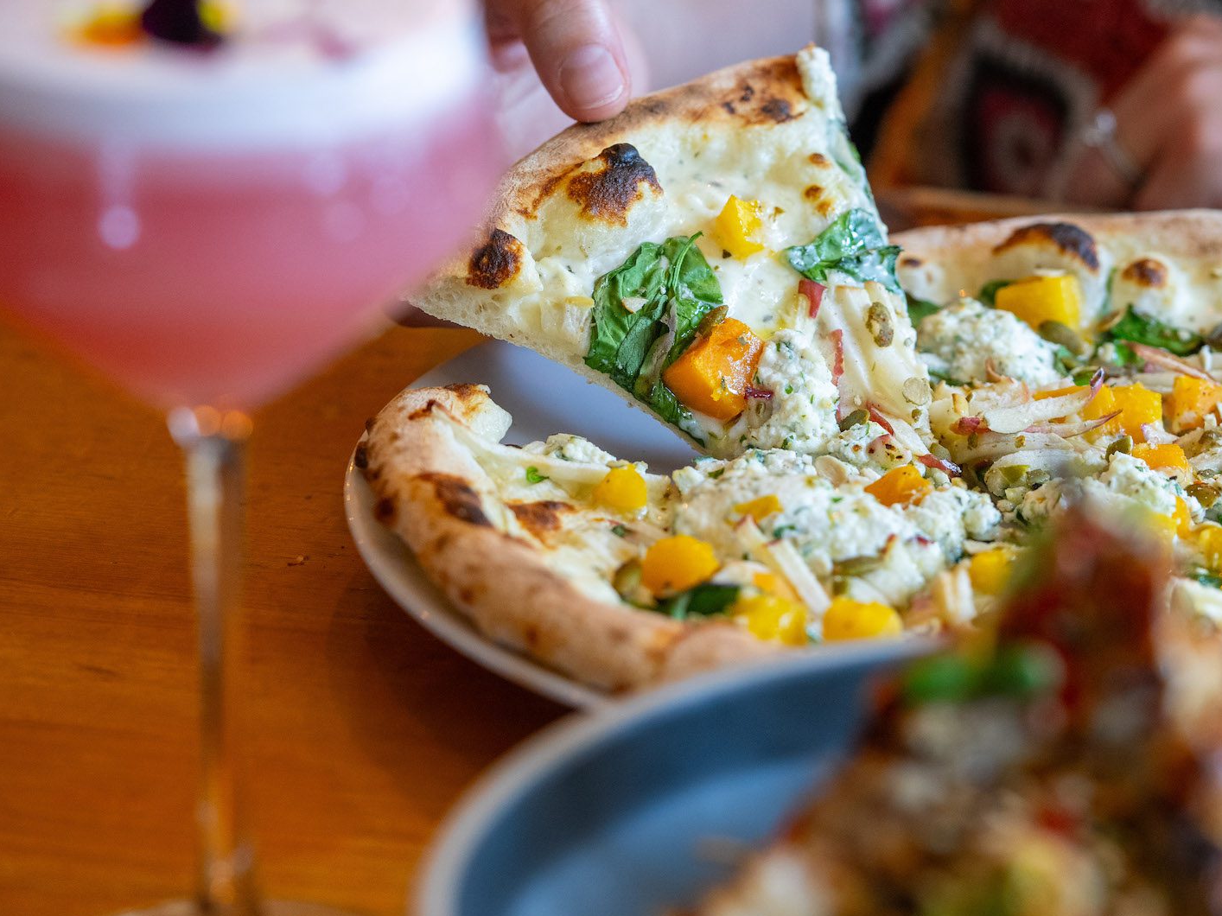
Between the glass stem and the puffy pizza crust @ (657, 203), the one closer to the camera is the glass stem.
The surface at (283, 494) sits 23.5 inches from the camera.
Measured from the camera, the pizza slice @ (709, 265) is 25.0 inches away.
Along the camera's viewing axis, the surface at (850, 550) is 21.1 inches out.
Looking through the camera, the surface at (185, 327) is about 16.3 inches away.
Measured point to point, the puffy pizza crust @ (657, 203) and the glass stem @ (219, 656) are 8.8 inches apart.
From the viewpoint of this photo, the surface at (45, 571) is 22.0 inches away.
